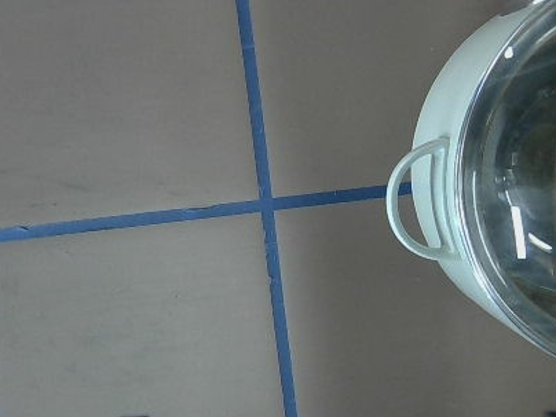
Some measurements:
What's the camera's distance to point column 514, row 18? 375 millimetres
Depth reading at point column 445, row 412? 516 millimetres
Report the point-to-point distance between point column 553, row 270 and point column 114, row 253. 326 millimetres
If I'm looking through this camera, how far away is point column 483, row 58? 367 millimetres
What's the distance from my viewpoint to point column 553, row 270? 438 millimetres
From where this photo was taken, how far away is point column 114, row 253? 503 millimetres
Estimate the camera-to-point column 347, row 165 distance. 491 millimetres
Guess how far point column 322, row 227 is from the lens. 498 millimetres
